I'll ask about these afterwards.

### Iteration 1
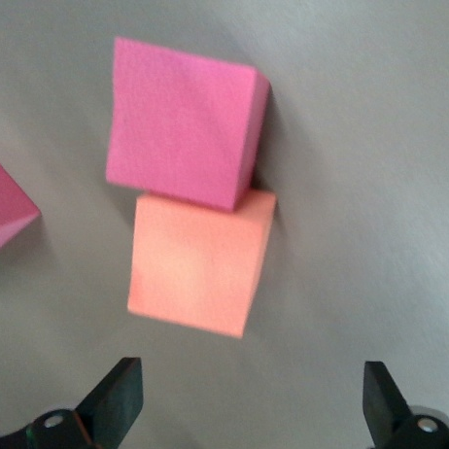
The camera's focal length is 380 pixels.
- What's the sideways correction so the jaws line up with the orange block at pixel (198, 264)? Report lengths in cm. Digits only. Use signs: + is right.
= -3

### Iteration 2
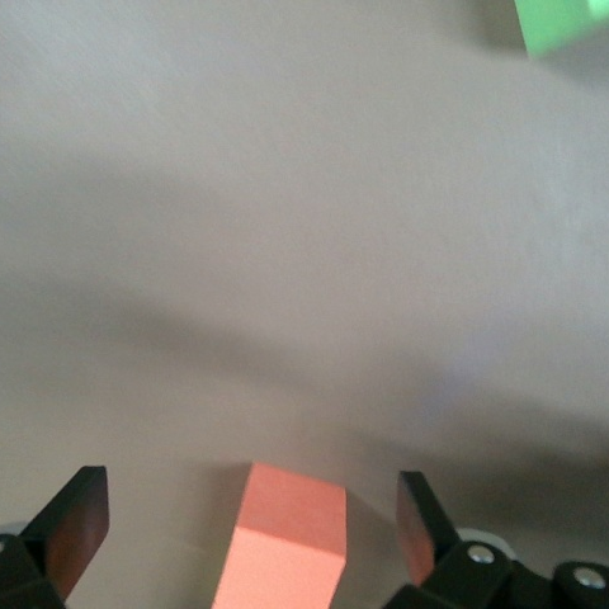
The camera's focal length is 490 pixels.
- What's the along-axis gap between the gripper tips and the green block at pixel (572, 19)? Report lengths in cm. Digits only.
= 5

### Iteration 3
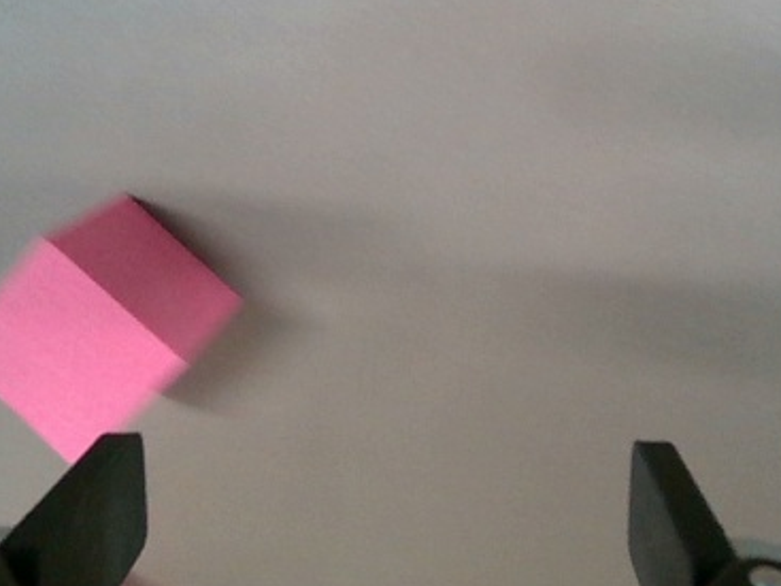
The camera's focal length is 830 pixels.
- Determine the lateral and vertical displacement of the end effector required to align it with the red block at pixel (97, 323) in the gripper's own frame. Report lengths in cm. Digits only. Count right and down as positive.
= [-10, 0]

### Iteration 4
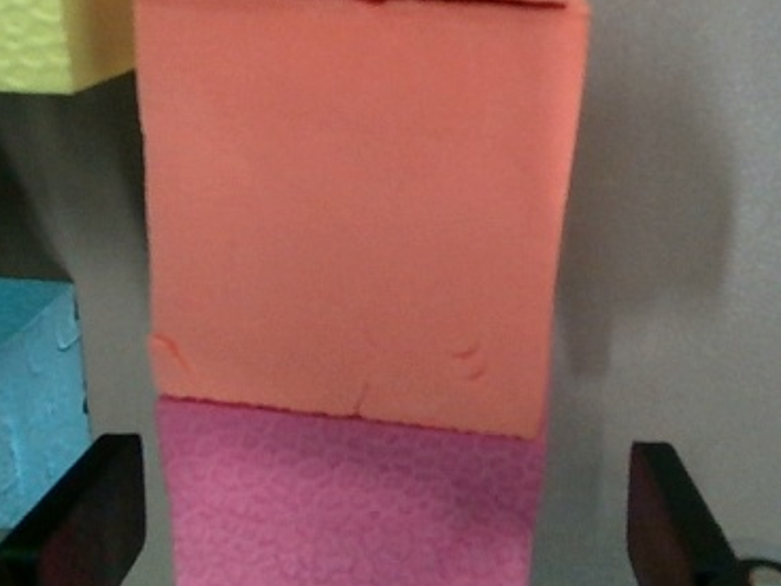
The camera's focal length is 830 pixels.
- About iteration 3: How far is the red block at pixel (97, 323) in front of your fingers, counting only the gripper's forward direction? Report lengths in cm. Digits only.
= 11
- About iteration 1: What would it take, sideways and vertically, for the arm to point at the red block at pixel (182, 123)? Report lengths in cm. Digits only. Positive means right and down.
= [-3, -11]
